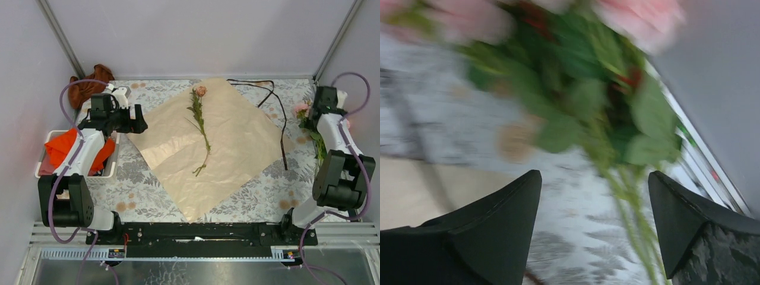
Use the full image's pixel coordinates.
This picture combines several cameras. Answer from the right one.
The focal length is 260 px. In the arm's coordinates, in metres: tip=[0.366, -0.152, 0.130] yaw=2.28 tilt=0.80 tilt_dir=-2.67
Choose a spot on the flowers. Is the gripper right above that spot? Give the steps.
Flowers: pixel (579, 101)
Going straight down, the gripper lands at: (567, 150)
Gap right in the image ≈ 0.003 m
Gap up in the image ≈ 0.047 m
Image right, in the arm's axes = (cos(yaw), sin(yaw)) = (cos(2.28), sin(2.28)) = (-0.651, 0.759)
Image up, in the arm's axes = (-sin(yaw), cos(yaw)) = (-0.759, -0.651)
Move = gap right · image right + gap up · image up = 0.003 · (-0.651, 0.759) + 0.047 · (-0.759, -0.651) = (-0.038, -0.028) m
New position = tip + move = (0.366, -0.152) + (-0.038, -0.028) = (0.328, -0.180) m
Length of the move = √((-0.038)² + (-0.028)²) = 0.047 m
Lined up (within 0.02 m)? 0.047 ≥ 0.02, so no
